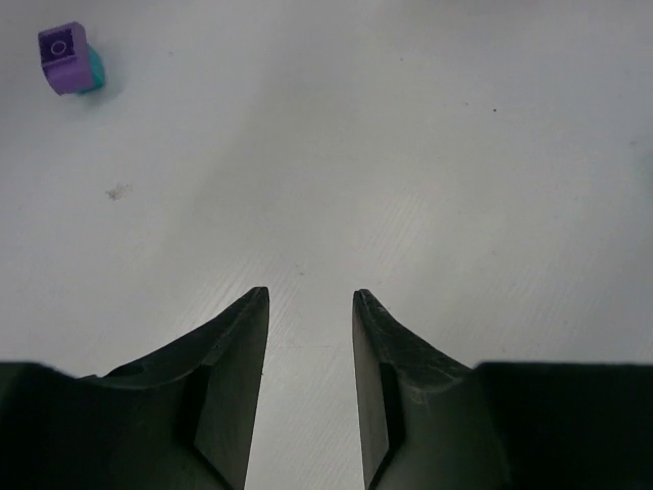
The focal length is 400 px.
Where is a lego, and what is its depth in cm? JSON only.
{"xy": [73, 70], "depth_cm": 32.9}
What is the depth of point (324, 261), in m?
0.309
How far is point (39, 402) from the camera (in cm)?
3.6
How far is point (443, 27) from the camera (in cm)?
34.6
